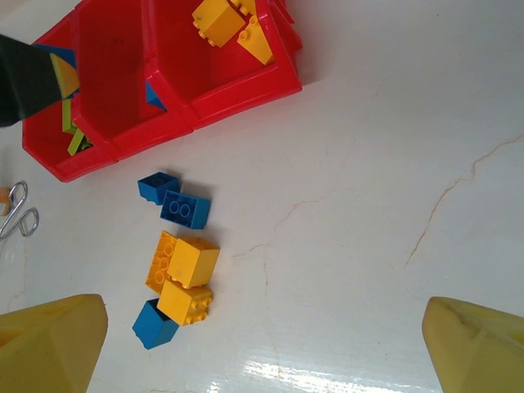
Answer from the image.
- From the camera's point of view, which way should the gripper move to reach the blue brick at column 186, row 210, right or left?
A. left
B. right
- A. left
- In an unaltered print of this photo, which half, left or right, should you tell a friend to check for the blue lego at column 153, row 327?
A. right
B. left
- B. left
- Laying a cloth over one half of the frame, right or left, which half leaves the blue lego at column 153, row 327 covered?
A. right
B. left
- B. left
